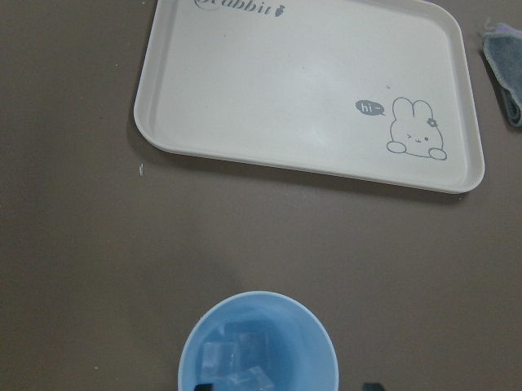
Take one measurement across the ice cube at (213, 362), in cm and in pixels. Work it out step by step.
Actual span ≈ 2.1 cm
Edges: (202, 362), (234, 362)
Span in pixels = 234 - 202 = 32 px
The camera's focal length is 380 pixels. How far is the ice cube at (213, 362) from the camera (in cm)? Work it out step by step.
Distance = focal length · actual span / span in pixels = 380 · 2.1 / 32 = 24.9 cm
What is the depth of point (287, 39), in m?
0.363
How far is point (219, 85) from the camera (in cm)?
33.0
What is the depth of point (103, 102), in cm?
30.5
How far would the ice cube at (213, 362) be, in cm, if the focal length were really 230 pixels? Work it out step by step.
Distance = focal length · actual span / span in pixels = 230 · 2.1 / 32 = 15.1 cm
